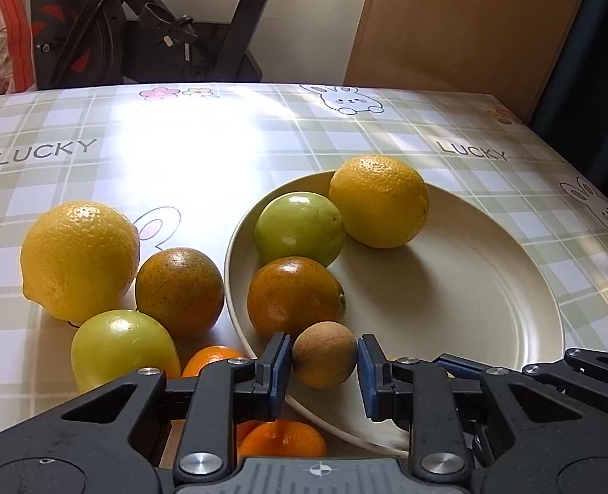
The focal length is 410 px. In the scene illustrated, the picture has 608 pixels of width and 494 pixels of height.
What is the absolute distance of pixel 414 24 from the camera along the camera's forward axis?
0.518 metres

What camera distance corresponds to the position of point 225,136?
324 millimetres

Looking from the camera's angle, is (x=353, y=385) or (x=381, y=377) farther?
(x=353, y=385)

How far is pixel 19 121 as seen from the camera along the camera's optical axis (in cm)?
29.8

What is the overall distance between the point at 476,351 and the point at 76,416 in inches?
7.67

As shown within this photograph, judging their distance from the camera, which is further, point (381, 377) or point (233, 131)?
point (233, 131)

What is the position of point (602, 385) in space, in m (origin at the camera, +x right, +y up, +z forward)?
(0.120, -0.056, 0.128)

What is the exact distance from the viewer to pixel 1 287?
0.183 metres

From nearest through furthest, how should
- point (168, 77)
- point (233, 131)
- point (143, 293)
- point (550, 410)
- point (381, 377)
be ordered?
point (550, 410) → point (381, 377) → point (143, 293) → point (233, 131) → point (168, 77)

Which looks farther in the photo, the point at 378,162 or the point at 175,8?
the point at 175,8

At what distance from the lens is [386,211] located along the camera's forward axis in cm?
21.8

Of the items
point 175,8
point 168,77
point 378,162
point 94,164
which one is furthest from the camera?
point 175,8

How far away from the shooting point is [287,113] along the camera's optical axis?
14.63 inches

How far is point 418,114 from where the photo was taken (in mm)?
431

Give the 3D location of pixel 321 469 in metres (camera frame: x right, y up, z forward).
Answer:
(0.003, -0.037, 0.061)

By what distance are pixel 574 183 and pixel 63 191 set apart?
497 mm

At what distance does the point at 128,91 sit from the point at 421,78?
425 mm

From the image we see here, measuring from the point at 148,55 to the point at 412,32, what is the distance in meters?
0.718

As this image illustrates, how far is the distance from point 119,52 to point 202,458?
44.52 inches

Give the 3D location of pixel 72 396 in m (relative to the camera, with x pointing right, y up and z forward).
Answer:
(-0.104, -0.066, 0.155)

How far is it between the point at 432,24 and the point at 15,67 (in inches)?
38.00

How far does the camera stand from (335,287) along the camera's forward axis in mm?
176

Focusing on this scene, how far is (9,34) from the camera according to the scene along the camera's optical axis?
28.01 inches
